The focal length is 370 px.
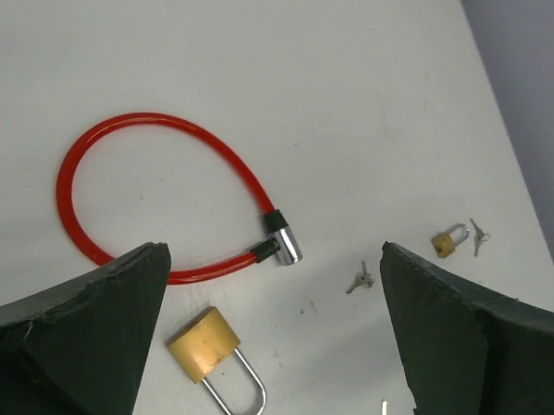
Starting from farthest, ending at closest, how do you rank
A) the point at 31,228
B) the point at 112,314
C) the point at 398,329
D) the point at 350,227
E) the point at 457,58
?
the point at 457,58, the point at 350,227, the point at 31,228, the point at 398,329, the point at 112,314

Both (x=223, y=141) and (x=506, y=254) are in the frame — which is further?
(x=506, y=254)

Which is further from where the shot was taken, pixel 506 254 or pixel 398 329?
pixel 506 254

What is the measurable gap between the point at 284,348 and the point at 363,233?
174mm

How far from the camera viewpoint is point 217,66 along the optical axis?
421 millimetres

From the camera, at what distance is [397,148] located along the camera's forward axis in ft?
1.719

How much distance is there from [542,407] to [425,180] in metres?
0.510

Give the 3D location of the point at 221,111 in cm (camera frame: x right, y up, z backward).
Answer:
(-6.3, 10.9, -41.2)

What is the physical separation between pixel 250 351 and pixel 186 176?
192mm

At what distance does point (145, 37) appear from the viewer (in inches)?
15.38

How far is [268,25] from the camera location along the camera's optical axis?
0.467 meters

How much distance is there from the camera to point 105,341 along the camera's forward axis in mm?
96

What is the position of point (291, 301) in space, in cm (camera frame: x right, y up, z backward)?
(1.6, -10.4, -40.5)

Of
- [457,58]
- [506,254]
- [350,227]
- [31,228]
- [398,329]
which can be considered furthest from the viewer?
[457,58]

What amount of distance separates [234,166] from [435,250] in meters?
0.313

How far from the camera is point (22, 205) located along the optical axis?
310 millimetres

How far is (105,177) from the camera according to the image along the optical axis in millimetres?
344

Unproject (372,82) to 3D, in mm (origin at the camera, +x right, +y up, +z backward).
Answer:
(139, 182, -529)

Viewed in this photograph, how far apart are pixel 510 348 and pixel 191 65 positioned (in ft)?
1.353

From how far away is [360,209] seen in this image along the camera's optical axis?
1.551 ft

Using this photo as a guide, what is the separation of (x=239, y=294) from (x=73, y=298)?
0.301m

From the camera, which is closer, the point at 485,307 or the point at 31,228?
the point at 485,307

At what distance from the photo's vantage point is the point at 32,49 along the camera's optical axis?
338 millimetres
